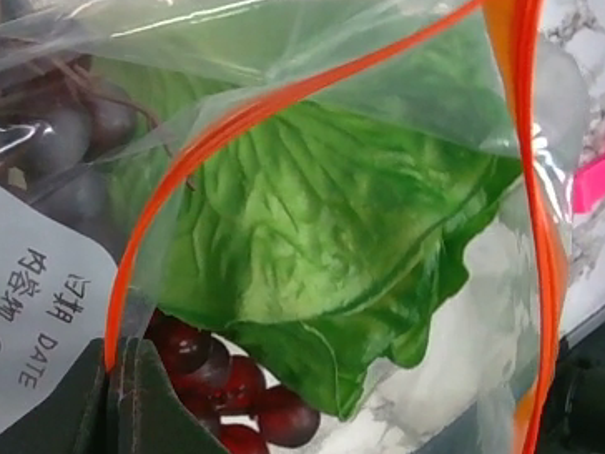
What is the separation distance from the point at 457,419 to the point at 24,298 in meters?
0.38

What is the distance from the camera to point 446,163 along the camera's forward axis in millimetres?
185

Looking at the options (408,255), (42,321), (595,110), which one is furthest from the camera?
(595,110)

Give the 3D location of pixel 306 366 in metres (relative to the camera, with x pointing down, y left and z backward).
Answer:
(0.033, 0.000, -0.173)

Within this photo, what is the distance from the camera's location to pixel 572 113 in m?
0.55

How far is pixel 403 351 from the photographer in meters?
0.18

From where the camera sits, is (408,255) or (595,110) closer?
(408,255)

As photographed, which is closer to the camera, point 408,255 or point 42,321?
point 42,321

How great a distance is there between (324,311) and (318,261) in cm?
1.2

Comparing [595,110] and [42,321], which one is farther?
[595,110]

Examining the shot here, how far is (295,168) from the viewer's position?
0.17m

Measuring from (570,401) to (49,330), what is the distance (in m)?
0.47

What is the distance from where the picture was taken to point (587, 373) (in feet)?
1.79

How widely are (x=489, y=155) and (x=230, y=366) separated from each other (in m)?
0.08

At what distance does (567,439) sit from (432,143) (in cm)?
43.2

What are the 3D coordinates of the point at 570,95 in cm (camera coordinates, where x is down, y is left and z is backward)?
(-8.9, -17.9, -54.6)

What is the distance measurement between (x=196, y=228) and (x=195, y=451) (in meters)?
0.09

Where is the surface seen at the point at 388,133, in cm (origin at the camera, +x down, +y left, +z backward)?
(-2.2, -1.9, -18.1)

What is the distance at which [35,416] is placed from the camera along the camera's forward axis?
0.09 m

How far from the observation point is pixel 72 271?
0.482 ft

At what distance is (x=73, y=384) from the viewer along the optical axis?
0.11 meters

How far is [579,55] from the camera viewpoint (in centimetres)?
55.7

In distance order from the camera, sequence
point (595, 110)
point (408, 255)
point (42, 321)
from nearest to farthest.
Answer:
1. point (42, 321)
2. point (408, 255)
3. point (595, 110)
